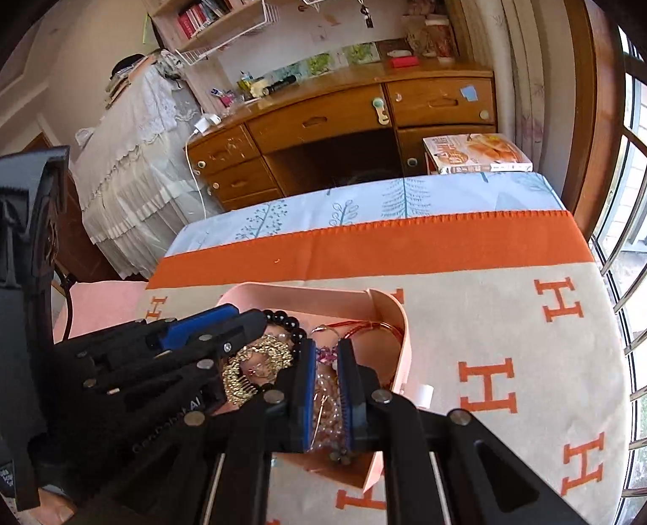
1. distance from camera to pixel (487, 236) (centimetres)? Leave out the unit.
22.8
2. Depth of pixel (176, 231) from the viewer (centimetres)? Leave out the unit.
123.7
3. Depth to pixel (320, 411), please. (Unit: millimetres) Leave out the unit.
171
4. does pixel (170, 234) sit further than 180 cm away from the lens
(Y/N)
N
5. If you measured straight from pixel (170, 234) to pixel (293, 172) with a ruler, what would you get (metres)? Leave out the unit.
0.776
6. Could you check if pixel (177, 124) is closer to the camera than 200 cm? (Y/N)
Y
